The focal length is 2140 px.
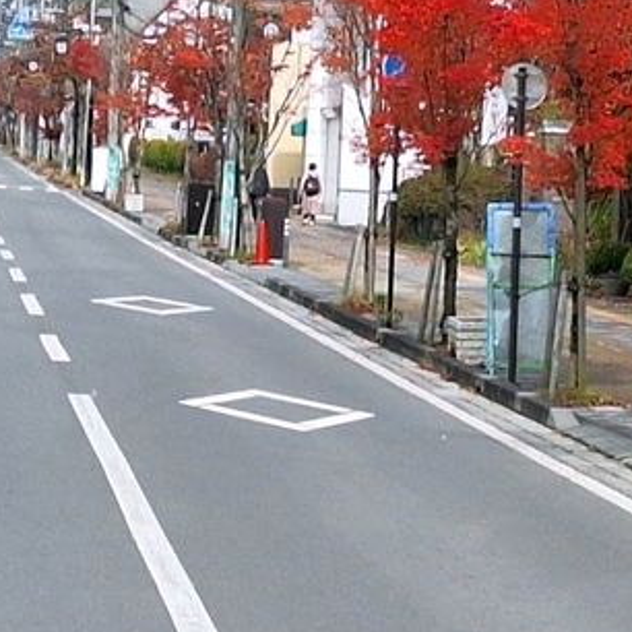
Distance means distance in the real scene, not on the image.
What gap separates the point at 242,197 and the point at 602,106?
21.5 m

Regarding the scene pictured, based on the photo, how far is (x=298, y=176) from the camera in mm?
65947

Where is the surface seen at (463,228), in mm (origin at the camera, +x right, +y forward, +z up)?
(2970, 43267, 1770)

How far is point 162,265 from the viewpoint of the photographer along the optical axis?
3463 cm

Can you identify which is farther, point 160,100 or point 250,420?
point 160,100

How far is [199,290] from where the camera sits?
29615mm

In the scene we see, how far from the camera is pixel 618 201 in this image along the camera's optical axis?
33706mm

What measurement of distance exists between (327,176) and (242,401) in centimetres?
3961

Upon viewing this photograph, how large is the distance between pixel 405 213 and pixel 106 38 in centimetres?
3677

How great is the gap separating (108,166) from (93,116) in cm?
1727

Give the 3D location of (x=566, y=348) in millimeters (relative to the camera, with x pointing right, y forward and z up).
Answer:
(2559, 22028, -325)

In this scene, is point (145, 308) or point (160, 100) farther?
point (160, 100)

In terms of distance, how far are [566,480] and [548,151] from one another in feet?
18.3

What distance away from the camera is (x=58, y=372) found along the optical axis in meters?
18.1

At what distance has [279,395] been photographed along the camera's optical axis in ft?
57.6

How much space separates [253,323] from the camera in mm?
24910

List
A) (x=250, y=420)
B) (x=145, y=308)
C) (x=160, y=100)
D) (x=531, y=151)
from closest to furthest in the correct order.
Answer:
(x=250, y=420)
(x=531, y=151)
(x=145, y=308)
(x=160, y=100)

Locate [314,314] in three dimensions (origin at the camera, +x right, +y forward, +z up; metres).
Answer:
(-0.01, 27.30, 0.01)

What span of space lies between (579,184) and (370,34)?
776cm

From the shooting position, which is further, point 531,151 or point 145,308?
point 145,308

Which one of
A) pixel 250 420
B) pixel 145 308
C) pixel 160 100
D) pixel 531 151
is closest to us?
pixel 250 420

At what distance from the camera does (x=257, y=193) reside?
37.0 m

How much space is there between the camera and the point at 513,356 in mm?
18752
